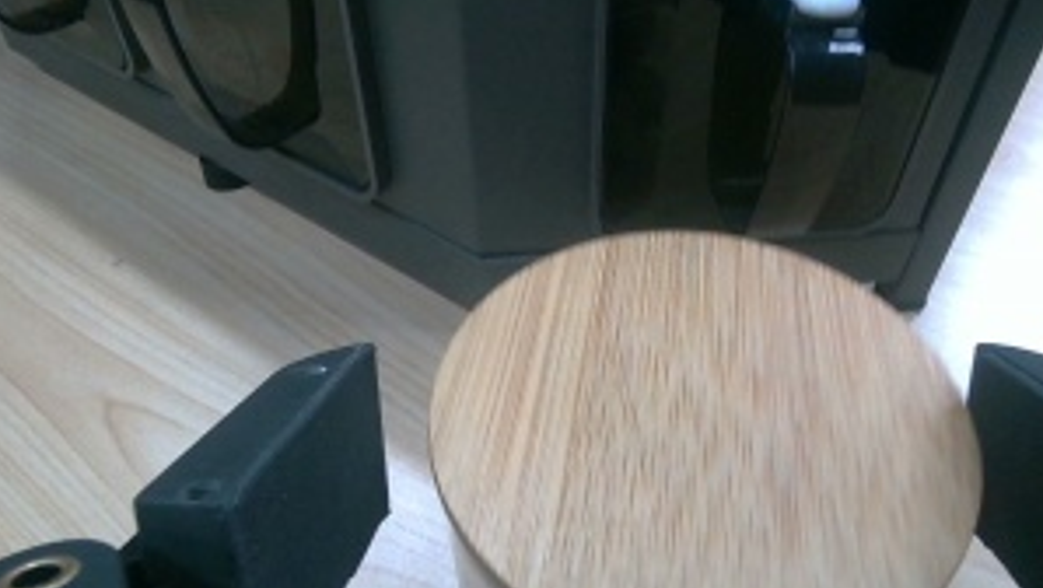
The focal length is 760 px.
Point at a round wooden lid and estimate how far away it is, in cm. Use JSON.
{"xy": [705, 449], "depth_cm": 9.0}
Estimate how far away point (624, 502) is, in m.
0.08
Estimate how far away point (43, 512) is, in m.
0.18
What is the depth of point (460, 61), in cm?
16.8
